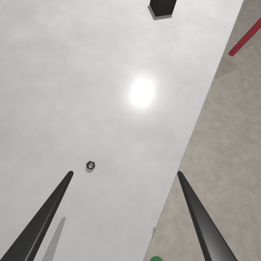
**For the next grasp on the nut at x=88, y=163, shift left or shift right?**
left

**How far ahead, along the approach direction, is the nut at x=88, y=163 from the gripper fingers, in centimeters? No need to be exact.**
4

